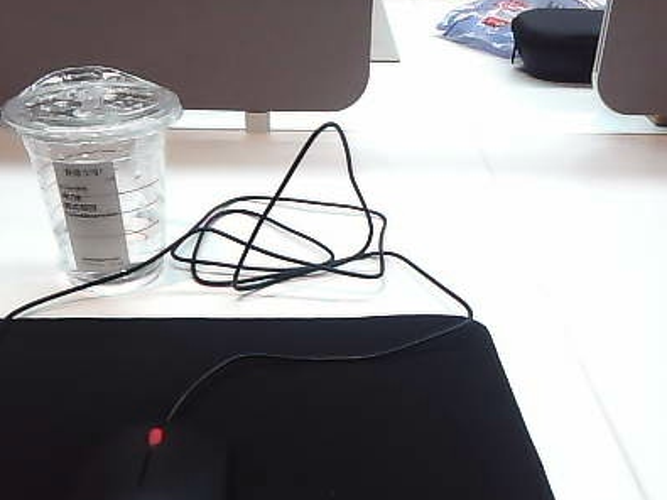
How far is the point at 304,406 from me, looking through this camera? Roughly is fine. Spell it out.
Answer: Three hundred fifty-four millimetres
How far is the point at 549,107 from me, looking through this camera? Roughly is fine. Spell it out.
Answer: Eight hundred eight millimetres
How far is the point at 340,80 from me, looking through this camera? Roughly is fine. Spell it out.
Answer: Seven hundred seven millimetres
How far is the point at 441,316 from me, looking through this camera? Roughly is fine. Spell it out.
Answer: Four hundred thirty-one millimetres
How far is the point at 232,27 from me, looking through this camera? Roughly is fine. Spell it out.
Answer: Six hundred eighty-three millimetres
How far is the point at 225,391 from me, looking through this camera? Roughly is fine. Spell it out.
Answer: Three hundred sixty-three millimetres
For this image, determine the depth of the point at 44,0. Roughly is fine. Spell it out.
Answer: Six hundred seventy-two millimetres
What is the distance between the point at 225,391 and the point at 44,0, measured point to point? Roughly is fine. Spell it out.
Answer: Four hundred sixty-three millimetres
